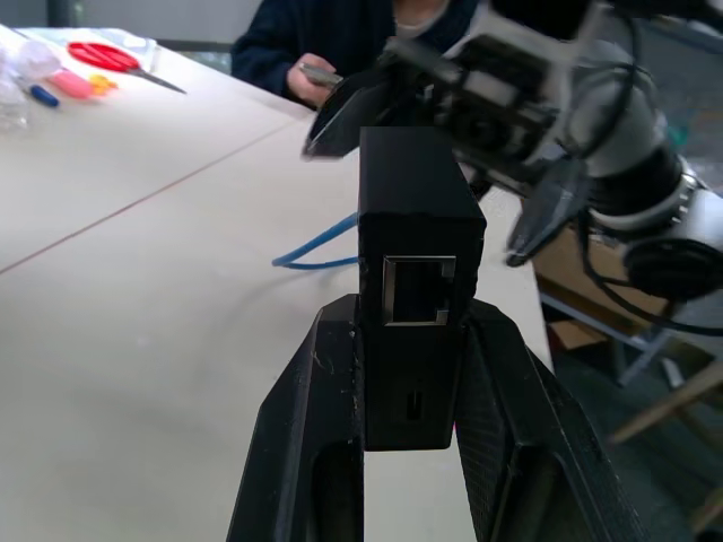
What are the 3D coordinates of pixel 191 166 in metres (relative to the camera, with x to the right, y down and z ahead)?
(-0.170, -0.108, 0.447)

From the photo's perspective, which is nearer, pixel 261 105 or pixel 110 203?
pixel 110 203

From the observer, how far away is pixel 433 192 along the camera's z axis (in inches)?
3.15

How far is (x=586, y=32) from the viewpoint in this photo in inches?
6.46

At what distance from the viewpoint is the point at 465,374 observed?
3.24 inches

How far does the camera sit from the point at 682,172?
28.4cm

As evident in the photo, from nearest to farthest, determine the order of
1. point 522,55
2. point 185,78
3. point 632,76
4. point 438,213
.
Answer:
point 438,213
point 522,55
point 632,76
point 185,78

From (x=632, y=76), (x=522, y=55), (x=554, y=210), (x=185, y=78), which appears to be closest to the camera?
(x=554, y=210)

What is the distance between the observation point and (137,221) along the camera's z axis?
0.35 meters

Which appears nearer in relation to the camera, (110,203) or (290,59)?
(110,203)

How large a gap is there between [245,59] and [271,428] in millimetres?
881

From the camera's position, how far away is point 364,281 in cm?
7.9

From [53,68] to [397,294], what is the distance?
55.8cm

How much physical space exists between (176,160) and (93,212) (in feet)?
0.42

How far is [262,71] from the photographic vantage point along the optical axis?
2.561 feet

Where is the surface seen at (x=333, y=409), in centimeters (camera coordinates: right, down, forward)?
(-0.4, 1.9, 6.3)

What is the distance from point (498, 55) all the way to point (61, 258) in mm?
288

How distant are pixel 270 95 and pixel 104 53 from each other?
0.24 m

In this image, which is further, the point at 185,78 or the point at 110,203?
the point at 185,78

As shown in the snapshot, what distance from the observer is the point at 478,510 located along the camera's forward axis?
7.3 centimetres

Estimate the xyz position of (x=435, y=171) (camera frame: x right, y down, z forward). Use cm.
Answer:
(1.5, -2.0, 8.8)

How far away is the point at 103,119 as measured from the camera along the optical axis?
0.47 meters

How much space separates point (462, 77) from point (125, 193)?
316 millimetres
